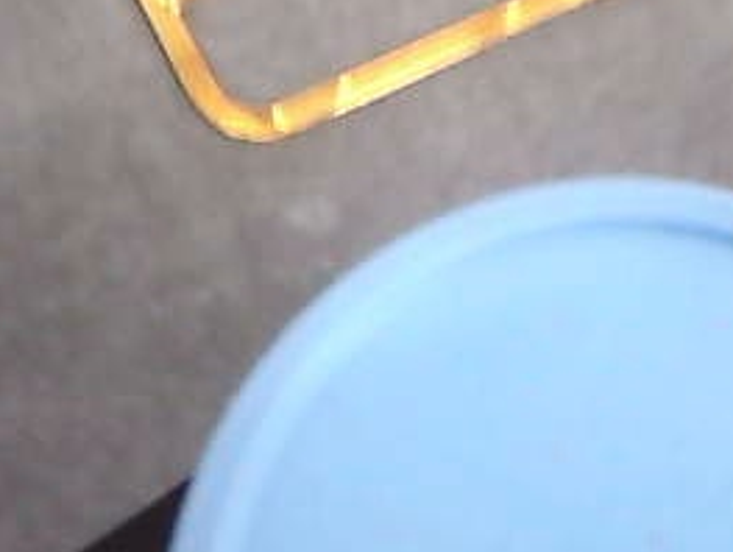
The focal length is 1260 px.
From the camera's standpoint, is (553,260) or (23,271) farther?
(23,271)

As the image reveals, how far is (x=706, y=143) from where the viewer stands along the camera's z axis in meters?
0.272

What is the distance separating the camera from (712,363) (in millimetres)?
78

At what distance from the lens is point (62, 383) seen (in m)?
0.255

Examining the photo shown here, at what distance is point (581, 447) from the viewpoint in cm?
7.8

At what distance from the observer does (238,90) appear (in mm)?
268

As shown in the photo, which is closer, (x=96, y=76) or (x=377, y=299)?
(x=377, y=299)

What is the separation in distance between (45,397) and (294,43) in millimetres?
85

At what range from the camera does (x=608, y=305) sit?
0.260 ft

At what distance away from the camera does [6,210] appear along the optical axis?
0.261m

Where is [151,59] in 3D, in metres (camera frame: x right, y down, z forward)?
(-0.043, -0.044, 0.269)

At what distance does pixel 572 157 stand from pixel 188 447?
98mm

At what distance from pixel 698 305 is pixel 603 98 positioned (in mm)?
200

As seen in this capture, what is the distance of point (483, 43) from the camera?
10.72 inches

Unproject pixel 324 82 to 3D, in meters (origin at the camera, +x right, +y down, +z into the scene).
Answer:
(-0.009, -0.041, 0.269)

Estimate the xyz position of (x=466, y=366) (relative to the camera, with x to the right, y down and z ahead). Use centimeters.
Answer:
(0.6, 0.6, 7.9)

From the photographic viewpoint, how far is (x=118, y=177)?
10.38 inches

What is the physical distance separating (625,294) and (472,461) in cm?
1.4

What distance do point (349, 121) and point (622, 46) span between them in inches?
2.49

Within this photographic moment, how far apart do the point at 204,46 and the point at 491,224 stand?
0.653 feet

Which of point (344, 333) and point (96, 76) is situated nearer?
point (344, 333)
